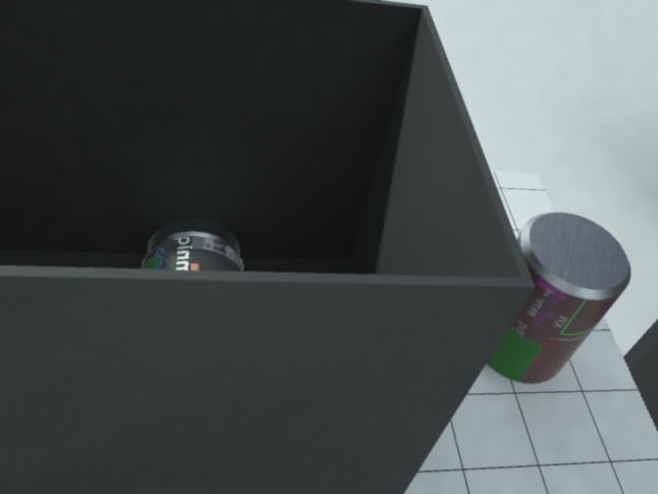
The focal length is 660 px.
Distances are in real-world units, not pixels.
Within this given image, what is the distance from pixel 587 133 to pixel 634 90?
407 millimetres

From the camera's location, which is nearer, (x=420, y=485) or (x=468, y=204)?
(x=468, y=204)

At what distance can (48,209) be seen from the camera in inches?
17.86

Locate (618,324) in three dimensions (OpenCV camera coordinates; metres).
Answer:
(0.712, 0.191, 1.608)

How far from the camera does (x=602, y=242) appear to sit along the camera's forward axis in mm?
428

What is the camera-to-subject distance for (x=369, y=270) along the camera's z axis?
464 millimetres

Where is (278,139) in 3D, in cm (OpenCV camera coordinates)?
(-3.2, -6.9, 42.7)

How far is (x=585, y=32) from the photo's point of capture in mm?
2613

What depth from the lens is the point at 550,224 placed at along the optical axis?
431 millimetres

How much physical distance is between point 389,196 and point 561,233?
0.380ft

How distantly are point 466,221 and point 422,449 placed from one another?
0.409 ft

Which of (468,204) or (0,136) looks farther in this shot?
(0,136)

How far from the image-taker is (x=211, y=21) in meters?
0.361

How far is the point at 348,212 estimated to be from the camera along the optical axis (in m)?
0.485

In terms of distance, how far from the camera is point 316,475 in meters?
0.350

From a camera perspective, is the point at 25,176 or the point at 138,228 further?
the point at 138,228

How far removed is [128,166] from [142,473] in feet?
0.652

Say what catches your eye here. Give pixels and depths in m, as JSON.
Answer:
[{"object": "can", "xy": [561, 295], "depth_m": 0.402}]
